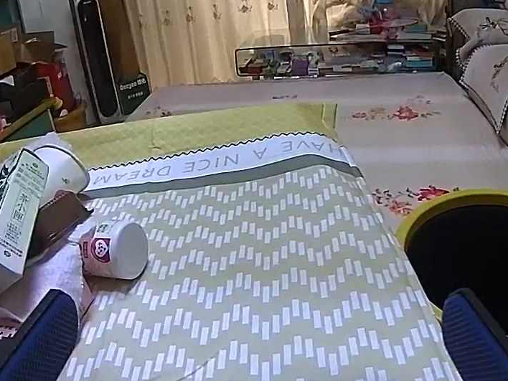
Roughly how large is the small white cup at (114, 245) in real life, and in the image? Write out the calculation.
Real span ≈ 4.2 cm
Edges: (114, 224), (114, 280)
Apparent span = 280 − 224 = 56 px
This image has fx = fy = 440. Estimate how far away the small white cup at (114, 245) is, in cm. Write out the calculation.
Distance from the camera = focal length × real span ÷ apparent span = 440 × 4.2 ÷ 56 = 33.0 cm
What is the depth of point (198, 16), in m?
2.912
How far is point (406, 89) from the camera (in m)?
2.237
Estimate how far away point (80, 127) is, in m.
2.515
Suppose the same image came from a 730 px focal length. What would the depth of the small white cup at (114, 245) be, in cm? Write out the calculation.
Distance from the camera = focal length × real span ÷ apparent span = 730 × 4.2 ÷ 56 = 54.8 cm
